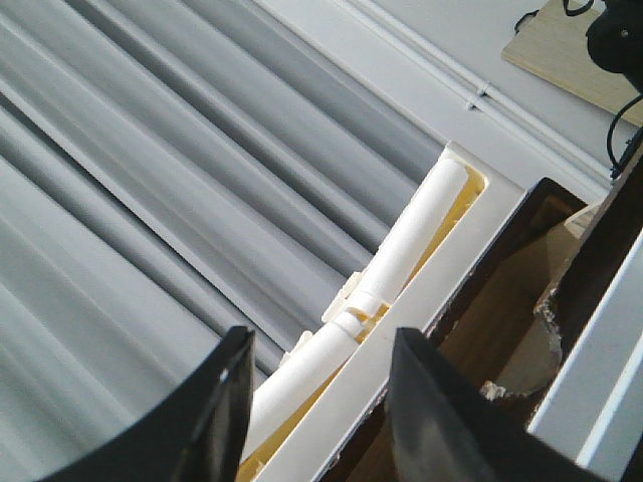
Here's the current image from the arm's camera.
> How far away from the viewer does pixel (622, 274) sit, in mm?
231 mm
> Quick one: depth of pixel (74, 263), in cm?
79.8 cm
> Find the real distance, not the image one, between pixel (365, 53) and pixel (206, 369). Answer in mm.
1001 mm
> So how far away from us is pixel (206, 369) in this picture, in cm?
8.4 cm
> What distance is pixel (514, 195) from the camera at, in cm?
37.5 cm
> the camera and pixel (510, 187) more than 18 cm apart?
yes
